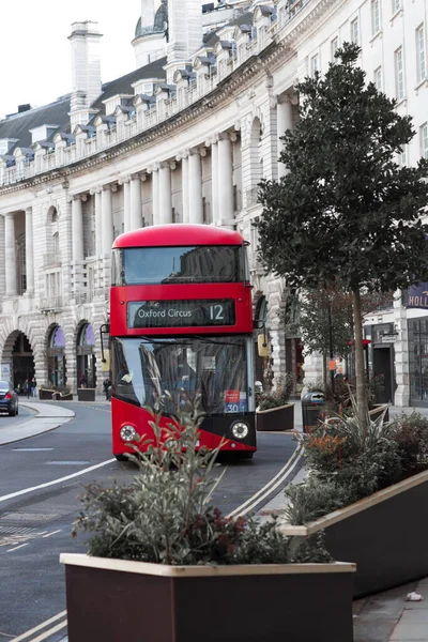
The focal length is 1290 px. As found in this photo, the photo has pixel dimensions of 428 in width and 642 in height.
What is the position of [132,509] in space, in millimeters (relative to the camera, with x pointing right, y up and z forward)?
(-462, -1065, 7262)

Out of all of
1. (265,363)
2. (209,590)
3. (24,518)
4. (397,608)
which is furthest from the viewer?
(265,363)

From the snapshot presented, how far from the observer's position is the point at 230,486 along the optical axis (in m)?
19.8

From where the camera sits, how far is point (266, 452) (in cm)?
2811

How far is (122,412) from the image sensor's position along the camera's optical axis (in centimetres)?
2328

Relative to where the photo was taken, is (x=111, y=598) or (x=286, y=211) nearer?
(x=111, y=598)

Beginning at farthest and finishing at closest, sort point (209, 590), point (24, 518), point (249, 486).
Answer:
point (249, 486) → point (24, 518) → point (209, 590)

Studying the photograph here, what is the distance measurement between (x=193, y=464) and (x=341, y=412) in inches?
360

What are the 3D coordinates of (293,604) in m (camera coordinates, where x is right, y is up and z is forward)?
(0.45, -1.59, 7.22)

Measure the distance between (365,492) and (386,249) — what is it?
7347 millimetres

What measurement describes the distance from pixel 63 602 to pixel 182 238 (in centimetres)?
1374

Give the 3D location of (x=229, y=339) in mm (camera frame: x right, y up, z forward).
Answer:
(277, -335, 23000)

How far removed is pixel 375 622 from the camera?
9133mm

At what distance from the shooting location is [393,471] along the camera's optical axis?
437 inches

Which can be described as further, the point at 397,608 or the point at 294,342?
the point at 294,342

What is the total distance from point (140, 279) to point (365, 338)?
28968mm

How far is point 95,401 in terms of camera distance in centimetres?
7925

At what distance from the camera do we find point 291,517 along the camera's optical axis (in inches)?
360

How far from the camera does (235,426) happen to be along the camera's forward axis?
23531mm

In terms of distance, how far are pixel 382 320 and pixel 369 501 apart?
3963 centimetres

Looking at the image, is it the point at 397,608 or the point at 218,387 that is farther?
the point at 218,387

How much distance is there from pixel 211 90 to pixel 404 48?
2990cm

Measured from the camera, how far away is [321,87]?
1742 cm
